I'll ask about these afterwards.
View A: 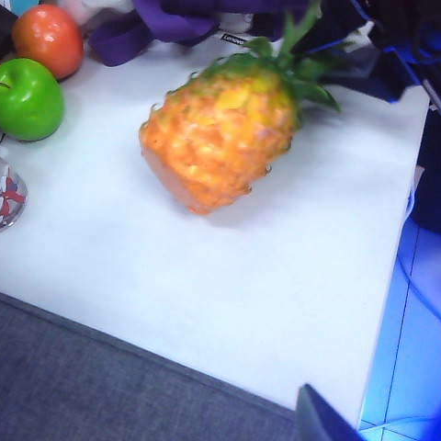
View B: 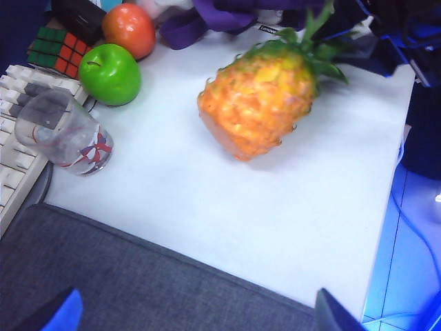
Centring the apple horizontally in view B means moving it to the right.
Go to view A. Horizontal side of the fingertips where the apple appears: left
